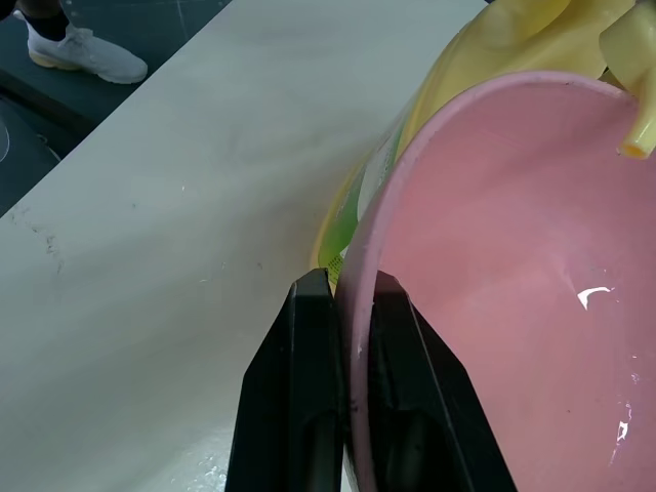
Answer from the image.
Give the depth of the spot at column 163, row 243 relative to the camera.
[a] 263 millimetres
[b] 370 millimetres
a
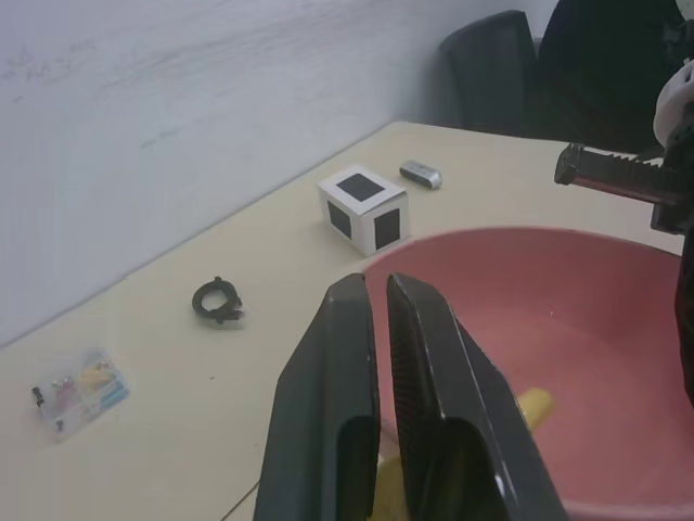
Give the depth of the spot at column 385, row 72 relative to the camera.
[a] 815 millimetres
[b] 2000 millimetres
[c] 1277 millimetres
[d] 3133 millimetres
a
